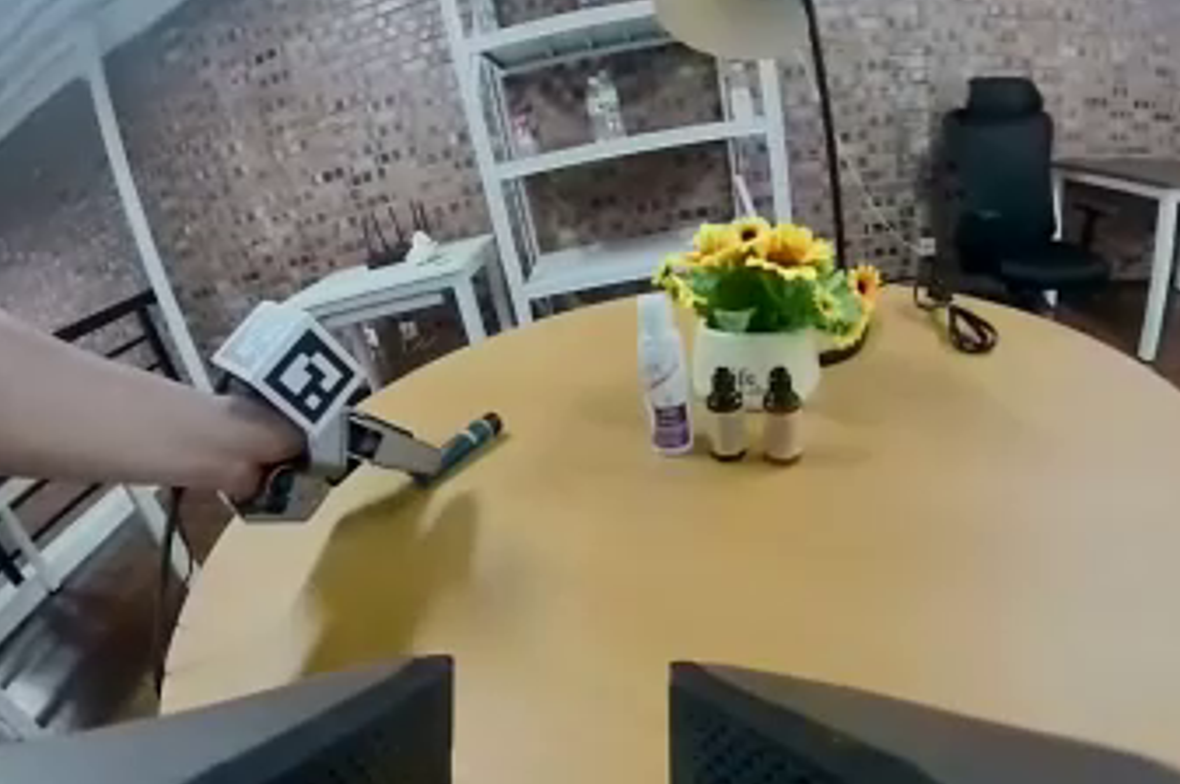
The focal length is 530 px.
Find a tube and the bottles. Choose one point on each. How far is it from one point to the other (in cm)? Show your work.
Tube: pixel (467, 439), depth ≈ 53.9 cm
Bottles: pixel (667, 376), depth ≈ 43.2 cm
Gap in the image plane ≈ 19.6 cm
Depth gap = 53.9 - 43.2 = 10.7 cm
Distance = sqrt(gap in the image plane^2 + depth gap^2) = sqrt(19.6^2 + 10.7^2) = 22.3 cm
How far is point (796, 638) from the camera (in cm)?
27.1
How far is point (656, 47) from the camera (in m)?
2.000
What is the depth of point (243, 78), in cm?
217.7
